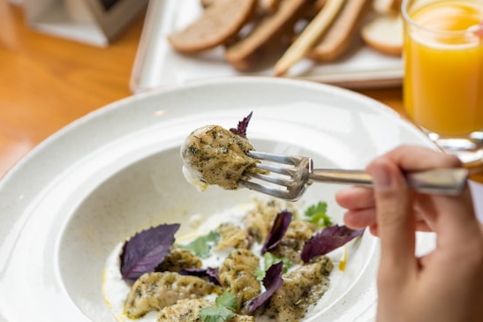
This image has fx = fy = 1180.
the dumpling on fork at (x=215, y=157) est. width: 0.036 meters
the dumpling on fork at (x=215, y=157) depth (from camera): 0.712 meters
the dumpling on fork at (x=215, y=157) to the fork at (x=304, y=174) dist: 0.070 meters
